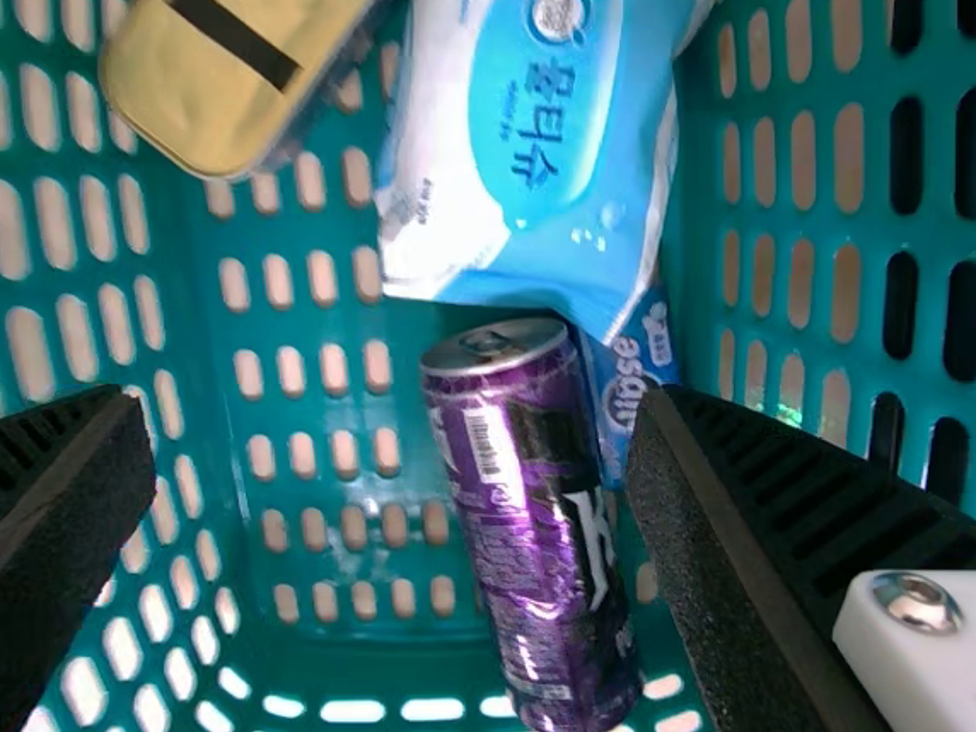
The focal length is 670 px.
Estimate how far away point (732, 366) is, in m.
0.225
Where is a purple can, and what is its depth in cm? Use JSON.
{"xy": [531, 528], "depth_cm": 22.3}
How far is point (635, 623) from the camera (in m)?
0.288
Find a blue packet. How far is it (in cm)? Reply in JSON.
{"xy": [632, 372], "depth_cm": 24.2}
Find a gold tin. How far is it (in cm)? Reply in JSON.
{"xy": [248, 50], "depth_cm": 19.2}
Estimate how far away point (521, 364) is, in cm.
21.2
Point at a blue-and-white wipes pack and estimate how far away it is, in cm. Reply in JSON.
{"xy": [548, 118], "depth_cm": 19.9}
